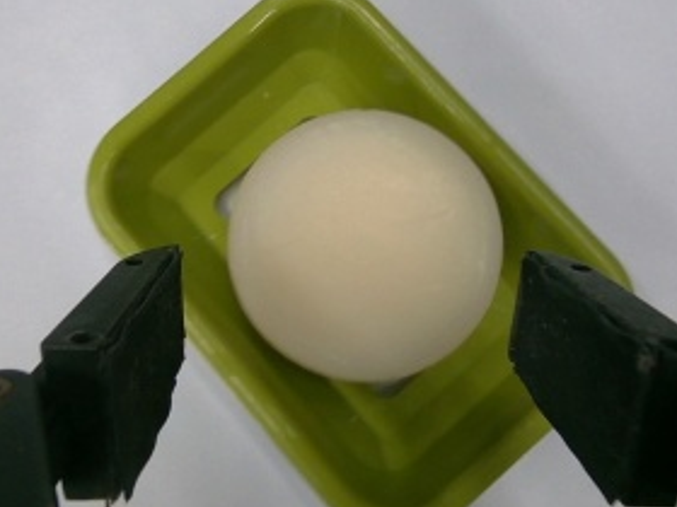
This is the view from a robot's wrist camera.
<question>Give the depth of point (649, 452) relative to the camera. Answer in cm.</question>
<answer>7.3 cm</answer>
<question>How far into the scene is the smooth cream-white ball at (366, 245), counting from the camera? Answer in cm.</question>
<answer>12.3 cm</answer>
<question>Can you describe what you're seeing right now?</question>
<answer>I see a pale round object resting in a green plastic tray on a whitish surface, with my dark gripper fingers on either side.</answer>
<question>the depth at the glossy lime-green rounded-rectangular plastic dish at (148, 146)? Answer in cm.</question>
<answer>13.7 cm</answer>
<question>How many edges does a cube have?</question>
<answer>A cube has twelve edges.</answer>
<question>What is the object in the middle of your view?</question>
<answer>A smooth, pale round ball</answer>
<question>delta depth point (136, 39) vs point (407, 498)? Answer in cm.</question>
<answer>3.8 cm</answer>
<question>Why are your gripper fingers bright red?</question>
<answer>They aren't red; they're black.</answer>
